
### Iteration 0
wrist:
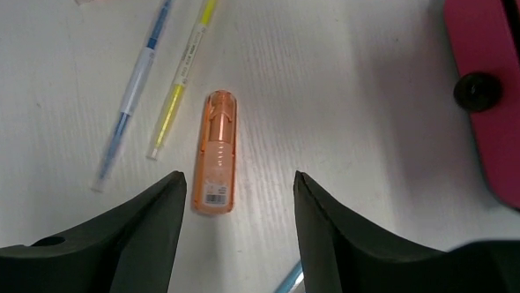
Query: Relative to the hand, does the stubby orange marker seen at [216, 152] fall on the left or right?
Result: left

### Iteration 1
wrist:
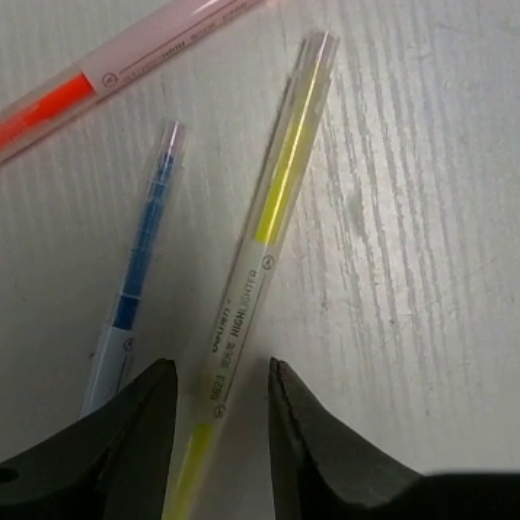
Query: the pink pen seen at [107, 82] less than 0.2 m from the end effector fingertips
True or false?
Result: true
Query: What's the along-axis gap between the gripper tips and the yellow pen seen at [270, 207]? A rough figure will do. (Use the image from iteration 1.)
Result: 0.03 m
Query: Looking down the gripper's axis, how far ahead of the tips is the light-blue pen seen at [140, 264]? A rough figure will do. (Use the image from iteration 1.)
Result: 0.02 m
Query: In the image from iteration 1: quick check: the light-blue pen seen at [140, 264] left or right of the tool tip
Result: left
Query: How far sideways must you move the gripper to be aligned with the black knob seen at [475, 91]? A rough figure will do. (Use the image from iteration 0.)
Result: right 0.17 m
